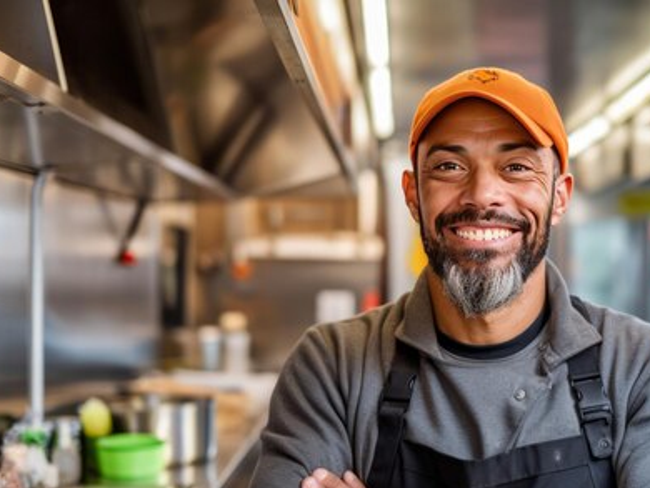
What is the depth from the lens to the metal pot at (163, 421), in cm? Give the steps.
Edge pixels: (115, 429), (216, 429)
Actual size parallel to the image plane ≈ 29.0 cm
Size in the image = 216 - 115 = 101 px
Focal length ≈ 1030 px
Depth = focal length * actual size / size in the image = 1030 * 29.0 / 101 = 295.7 cm
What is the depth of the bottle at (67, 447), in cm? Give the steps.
Edge pixels: (64, 416), (67, 485)
Actual size parallel to the image plane ≈ 18.0 cm
Size in the image = sqrt((67 - 64)^2 + (485 - 416)^2) = 69 px
Depth = focal length * actual size / size in the image = 1030 * 18.0 / 69 = 268.7 cm
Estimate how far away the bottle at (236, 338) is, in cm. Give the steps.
Edge pixels: (233, 310), (238, 374)
Actual size parallel to the image plane ≈ 33.9 cm
Size in the image = sqrt((238 - 233)^2 + (374 - 310)^2) = 64 px
Depth = focal length * actual size / size in the image = 1030 * 33.9 / 64 = 545.6 cm
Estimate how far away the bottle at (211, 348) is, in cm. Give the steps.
Edge pixels: (209, 325), (211, 370)
Actual size parallel to the image plane ≈ 24.1 cm
Size in the image = sqrt((211 - 209)^2 + (370 - 325)^2) = 45 px
Depth = focal length * actual size / size in the image = 1030 * 24.1 / 45 = 551.6 cm
